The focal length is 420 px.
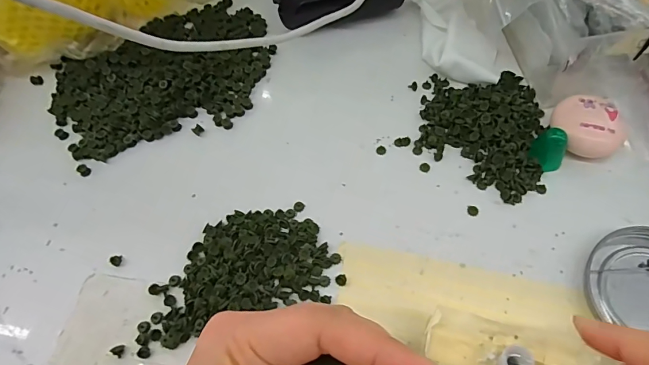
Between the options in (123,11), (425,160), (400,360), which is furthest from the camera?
(123,11)

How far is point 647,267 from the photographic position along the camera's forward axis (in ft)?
0.798

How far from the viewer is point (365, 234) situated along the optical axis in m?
0.278

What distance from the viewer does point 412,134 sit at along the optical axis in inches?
12.08

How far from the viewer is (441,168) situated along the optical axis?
292 millimetres

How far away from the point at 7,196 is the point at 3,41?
0.126m

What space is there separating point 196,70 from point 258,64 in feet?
0.160

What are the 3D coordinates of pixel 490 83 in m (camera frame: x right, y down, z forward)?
(0.129, -0.077, 0.313)

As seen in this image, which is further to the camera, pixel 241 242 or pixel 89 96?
pixel 89 96

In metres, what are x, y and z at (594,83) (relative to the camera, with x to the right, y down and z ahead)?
(0.208, -0.077, 0.305)

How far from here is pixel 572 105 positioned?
28.1cm

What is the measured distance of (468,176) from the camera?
28.7 cm

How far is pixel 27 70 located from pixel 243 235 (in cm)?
24.9

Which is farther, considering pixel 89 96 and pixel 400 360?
pixel 89 96

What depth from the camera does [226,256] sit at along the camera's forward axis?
0.886 feet

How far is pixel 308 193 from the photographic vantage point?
29.6 cm

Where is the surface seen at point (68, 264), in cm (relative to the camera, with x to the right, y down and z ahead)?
(-16.7, 5.4, 29.2)

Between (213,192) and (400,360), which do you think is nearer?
(400,360)

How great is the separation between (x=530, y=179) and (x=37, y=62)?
402 millimetres

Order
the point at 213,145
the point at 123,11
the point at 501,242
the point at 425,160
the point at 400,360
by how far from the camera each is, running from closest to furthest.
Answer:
the point at 400,360
the point at 501,242
the point at 425,160
the point at 213,145
the point at 123,11

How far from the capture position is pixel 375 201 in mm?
289

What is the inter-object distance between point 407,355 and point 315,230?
5.49 inches
